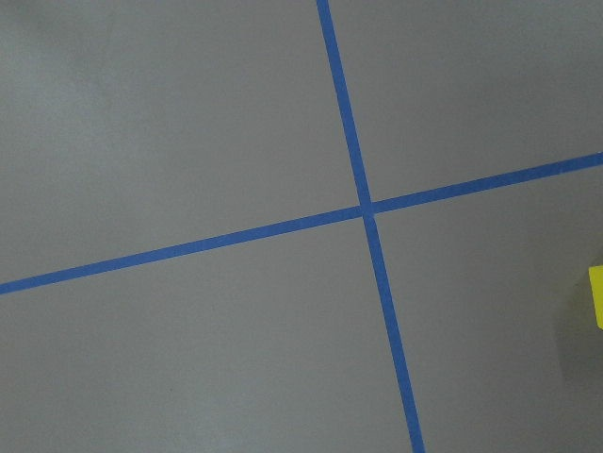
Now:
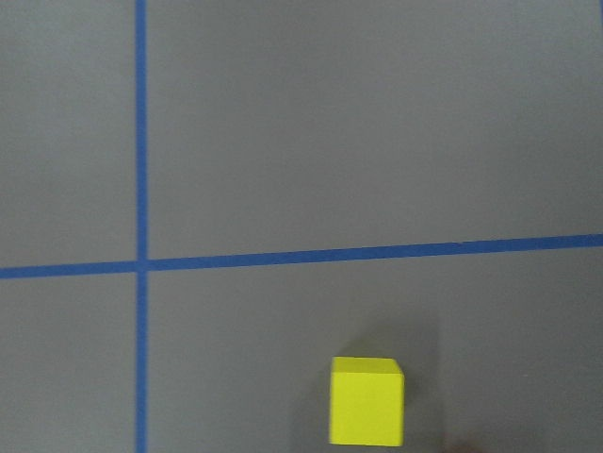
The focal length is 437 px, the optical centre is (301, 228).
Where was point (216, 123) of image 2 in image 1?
[418, 51]
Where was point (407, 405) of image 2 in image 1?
out of view
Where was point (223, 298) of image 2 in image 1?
[459, 227]
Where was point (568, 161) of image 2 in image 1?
out of view
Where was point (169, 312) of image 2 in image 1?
[404, 251]
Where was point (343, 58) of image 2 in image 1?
out of view
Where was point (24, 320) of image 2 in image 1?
[256, 284]
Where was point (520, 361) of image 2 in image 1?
out of view
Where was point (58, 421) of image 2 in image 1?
[311, 376]
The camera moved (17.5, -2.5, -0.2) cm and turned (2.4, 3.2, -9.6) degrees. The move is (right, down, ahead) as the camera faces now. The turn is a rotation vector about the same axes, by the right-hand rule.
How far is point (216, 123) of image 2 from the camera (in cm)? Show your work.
Same point in image 1: (418, 51)
Lens distortion: small
Without the rotation = (418, 51) rotated by (-2.4, -3.2, 9.6) degrees = (416, 94)
Shift in x = 416 - 216 = 200 px
Pixels from centre = 416 - 301 = 115 px
Depth = (focal length × move right - pixels from centre × move ahead) / shift = (437 × 17.5 - 115 × (-0.2)) / 200 = (7647.5 - (-23)) / 200 = 7670.5 / 200 = 38.4 cm
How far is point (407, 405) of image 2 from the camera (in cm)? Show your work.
Same point in image 1: out of view, so can't triangulate
Estimated depth ≈ 35.5 cm
